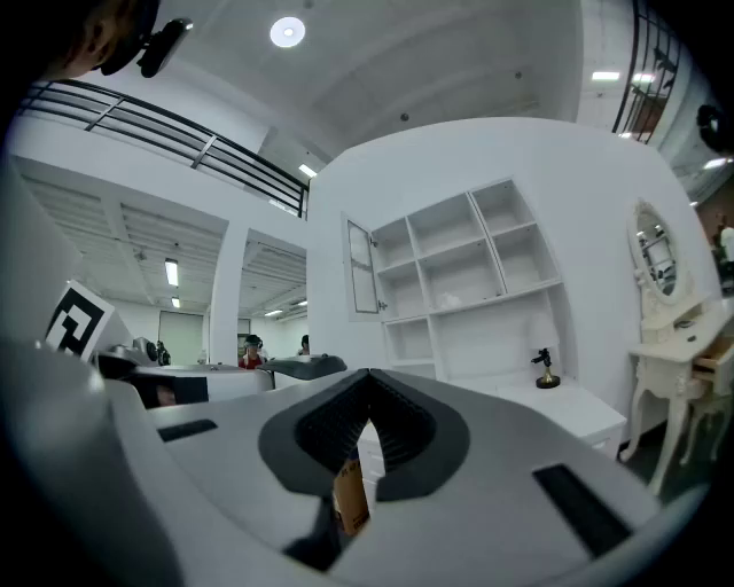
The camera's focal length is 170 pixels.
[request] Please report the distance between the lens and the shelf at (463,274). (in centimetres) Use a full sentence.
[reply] As far as I can tell, the shelf at (463,274) is 106.2 cm from the camera.
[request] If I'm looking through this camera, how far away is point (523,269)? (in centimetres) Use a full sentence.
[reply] Point (523,269) sits 85.4 cm from the camera.
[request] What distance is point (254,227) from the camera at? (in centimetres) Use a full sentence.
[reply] Relative to the camera, point (254,227) sits at a depth of 172.1 cm.
